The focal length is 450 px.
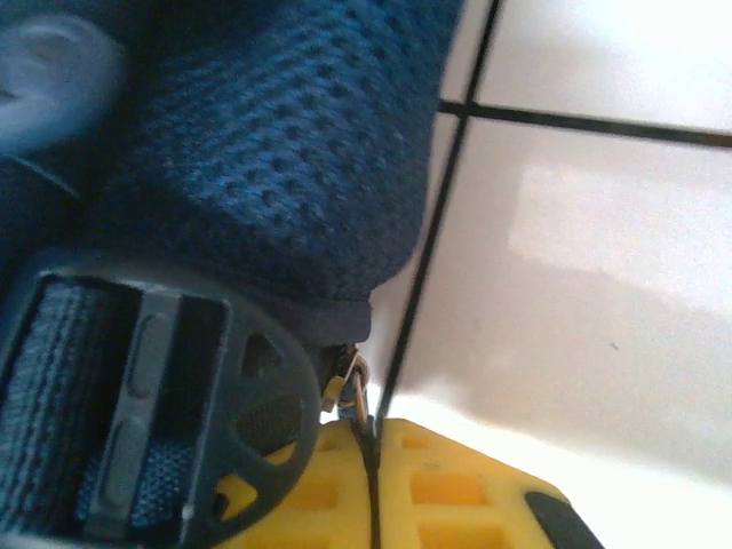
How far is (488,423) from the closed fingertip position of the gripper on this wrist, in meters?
0.04

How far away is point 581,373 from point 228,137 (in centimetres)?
9.4

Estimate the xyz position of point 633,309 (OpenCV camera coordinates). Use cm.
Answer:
(6.2, 0.7, 10.4)

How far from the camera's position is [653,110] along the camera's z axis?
10.6 cm

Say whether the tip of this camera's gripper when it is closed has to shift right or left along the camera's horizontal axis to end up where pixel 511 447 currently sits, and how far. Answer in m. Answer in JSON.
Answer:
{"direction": "right", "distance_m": 0.034}

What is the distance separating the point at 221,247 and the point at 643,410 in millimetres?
98

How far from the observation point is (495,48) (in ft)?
0.40

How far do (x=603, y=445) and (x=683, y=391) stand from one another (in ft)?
0.07

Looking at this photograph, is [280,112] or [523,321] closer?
[280,112]

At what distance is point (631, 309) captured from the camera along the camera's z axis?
0.343 feet

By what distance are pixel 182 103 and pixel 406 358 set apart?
0.272ft

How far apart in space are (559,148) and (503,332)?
0.05m

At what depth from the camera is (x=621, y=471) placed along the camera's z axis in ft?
0.34

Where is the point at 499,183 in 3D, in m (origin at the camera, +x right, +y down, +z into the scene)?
(0.035, -0.025, 0.118)

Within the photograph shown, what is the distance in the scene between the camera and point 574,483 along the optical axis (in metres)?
0.11

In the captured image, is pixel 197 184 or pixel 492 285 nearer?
pixel 197 184

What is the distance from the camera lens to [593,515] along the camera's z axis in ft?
0.34

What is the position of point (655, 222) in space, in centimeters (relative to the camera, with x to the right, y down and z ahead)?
(6.7, -1.3, 10.4)

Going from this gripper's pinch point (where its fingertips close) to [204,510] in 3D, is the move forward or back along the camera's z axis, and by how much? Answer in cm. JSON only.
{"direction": "back", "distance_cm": 4.0}

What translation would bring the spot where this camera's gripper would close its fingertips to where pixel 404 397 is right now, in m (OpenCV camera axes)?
(0.009, -0.002, 0.030)

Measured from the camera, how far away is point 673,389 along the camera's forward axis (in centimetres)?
10.0

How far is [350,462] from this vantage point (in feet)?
0.23

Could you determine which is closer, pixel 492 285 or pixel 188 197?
pixel 188 197

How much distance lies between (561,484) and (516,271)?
0.172ft

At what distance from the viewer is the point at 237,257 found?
2.66 inches
